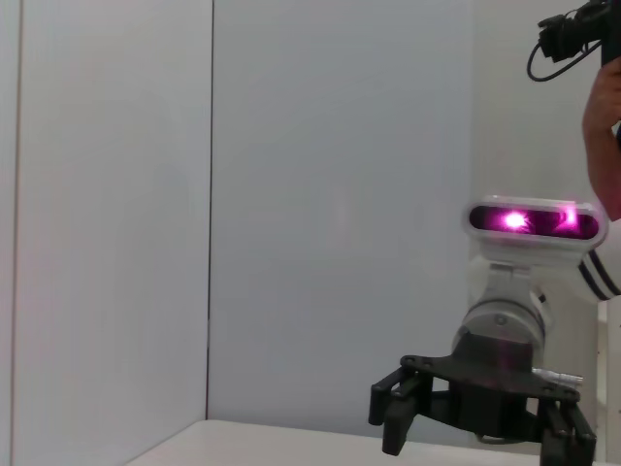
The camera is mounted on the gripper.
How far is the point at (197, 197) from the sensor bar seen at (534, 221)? 0.552m
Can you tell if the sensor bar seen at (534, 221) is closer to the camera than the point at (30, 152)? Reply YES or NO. YES
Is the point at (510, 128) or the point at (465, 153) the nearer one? the point at (465, 153)
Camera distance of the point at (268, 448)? 0.762m
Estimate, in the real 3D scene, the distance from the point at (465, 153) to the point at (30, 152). 0.549m
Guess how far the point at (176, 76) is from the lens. 0.784m
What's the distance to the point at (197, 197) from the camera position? 0.842m
